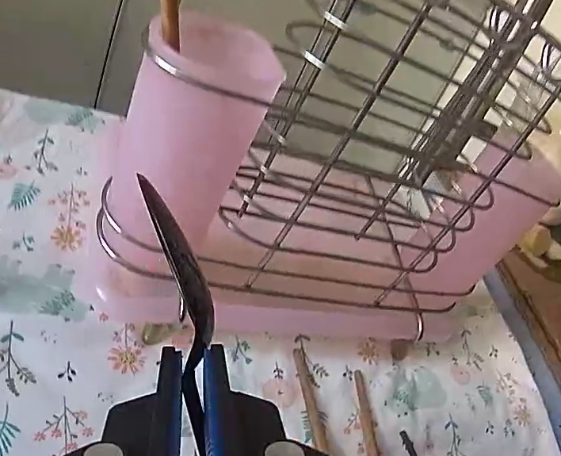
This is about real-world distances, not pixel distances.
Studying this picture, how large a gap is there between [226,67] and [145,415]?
0.476 feet

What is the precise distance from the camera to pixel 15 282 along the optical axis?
24.7 cm

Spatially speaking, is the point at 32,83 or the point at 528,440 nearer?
the point at 528,440

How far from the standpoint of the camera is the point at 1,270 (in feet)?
0.808

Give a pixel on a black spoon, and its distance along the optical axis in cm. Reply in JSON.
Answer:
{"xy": [178, 251], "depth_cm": 13.1}

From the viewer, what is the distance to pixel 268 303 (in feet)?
0.935

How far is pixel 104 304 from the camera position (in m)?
0.247

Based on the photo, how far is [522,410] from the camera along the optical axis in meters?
0.361

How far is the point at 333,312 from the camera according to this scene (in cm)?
30.5

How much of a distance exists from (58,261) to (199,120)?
146 mm

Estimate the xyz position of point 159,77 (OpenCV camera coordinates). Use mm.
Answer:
(-46, -60, 182)

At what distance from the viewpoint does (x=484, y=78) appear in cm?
56.9

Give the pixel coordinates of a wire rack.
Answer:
(397, 114)

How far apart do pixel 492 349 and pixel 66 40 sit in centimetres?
83.4

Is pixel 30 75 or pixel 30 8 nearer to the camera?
pixel 30 8

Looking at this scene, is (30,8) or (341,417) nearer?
(341,417)

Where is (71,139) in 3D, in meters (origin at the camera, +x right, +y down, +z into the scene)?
(-0.158, -0.069, 0.345)

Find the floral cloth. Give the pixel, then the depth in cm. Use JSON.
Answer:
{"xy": [9, 359], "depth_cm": 22.0}

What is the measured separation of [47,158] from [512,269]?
1.534 feet

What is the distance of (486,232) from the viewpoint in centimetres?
29.8
